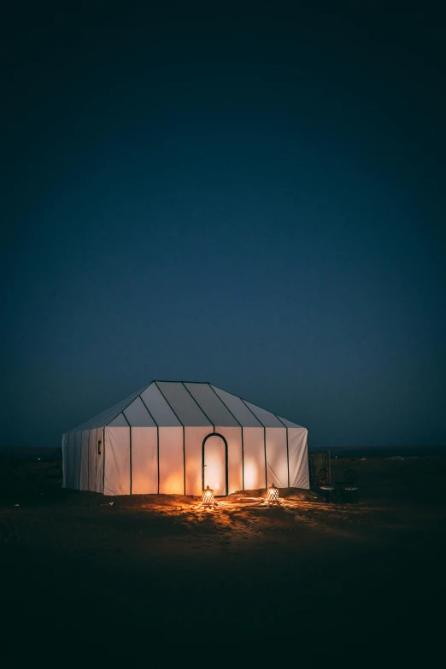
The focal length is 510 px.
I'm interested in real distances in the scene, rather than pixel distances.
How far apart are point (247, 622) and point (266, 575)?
6.42 feet

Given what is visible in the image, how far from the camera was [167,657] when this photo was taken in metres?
4.49

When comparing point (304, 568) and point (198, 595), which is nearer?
point (198, 595)

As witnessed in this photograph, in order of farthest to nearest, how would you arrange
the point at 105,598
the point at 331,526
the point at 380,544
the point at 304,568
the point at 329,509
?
the point at 329,509 > the point at 331,526 > the point at 380,544 > the point at 304,568 > the point at 105,598

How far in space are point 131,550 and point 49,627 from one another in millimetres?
3803

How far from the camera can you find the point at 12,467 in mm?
36750

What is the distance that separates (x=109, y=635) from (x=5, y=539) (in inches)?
230

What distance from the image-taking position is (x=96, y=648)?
4.67m

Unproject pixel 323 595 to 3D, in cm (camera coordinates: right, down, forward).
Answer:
(123, 320, 623)

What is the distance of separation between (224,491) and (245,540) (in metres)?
7.80

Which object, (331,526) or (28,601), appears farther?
(331,526)

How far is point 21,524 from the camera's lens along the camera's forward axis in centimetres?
1153

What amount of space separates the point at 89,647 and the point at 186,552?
413cm

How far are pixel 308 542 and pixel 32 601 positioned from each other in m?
5.33

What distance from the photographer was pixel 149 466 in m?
17.0

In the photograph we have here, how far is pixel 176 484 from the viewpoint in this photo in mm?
17156

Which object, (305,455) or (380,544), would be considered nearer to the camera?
(380,544)

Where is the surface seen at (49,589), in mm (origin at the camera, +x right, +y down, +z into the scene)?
(-2203, 3238, 6453)

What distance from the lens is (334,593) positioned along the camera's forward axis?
250 inches

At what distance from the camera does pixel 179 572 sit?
736cm

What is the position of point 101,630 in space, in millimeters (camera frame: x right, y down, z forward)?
(-1219, 2960, 5098)

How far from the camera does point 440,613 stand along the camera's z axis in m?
5.61

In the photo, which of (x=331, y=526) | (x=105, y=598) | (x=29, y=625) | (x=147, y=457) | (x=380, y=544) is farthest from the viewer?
(x=147, y=457)
